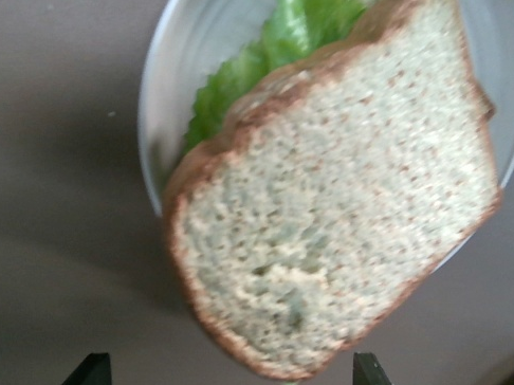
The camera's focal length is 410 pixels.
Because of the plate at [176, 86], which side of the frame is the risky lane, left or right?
Left
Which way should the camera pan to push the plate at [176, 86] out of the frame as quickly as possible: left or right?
Right
